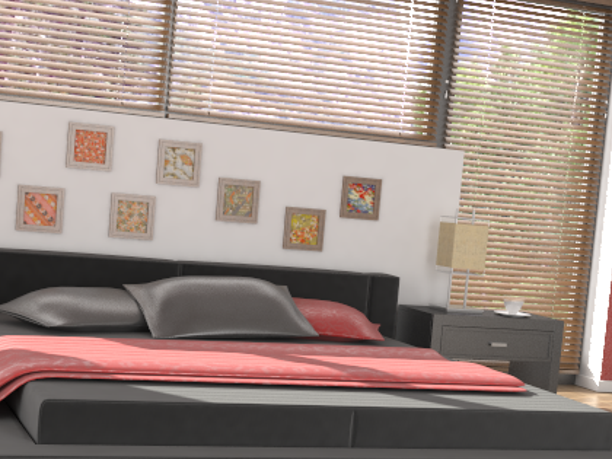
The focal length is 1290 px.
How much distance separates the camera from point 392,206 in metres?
6.32

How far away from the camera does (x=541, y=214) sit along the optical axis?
6.93 metres

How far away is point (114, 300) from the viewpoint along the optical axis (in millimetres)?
5190

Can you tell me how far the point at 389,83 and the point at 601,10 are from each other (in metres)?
1.29

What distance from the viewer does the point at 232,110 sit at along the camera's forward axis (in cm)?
629

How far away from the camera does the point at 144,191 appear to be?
5.89m

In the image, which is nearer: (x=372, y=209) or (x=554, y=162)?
(x=372, y=209)

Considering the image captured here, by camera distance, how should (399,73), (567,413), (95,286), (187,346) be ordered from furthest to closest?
1. (399,73)
2. (95,286)
3. (187,346)
4. (567,413)

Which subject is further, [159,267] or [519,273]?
[519,273]

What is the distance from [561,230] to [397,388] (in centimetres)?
297

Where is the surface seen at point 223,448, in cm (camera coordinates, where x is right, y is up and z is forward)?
(-23, -62, 364)

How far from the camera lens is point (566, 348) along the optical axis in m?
7.02

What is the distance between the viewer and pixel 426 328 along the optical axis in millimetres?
5999

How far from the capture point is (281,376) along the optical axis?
13.4 feet

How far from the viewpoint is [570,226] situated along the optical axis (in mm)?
6980

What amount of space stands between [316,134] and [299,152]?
38cm

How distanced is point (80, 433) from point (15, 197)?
2.37m

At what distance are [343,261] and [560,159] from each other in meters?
1.47

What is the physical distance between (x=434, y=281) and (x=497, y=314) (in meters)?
0.37

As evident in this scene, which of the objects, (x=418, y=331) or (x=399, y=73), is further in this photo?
(x=399, y=73)

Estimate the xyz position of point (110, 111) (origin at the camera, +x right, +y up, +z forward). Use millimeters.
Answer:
(-909, 544, 6080)

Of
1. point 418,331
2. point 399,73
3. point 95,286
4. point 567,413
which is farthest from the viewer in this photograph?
point 399,73

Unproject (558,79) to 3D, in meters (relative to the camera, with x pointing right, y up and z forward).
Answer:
(1.34, 0.79, 6.90)
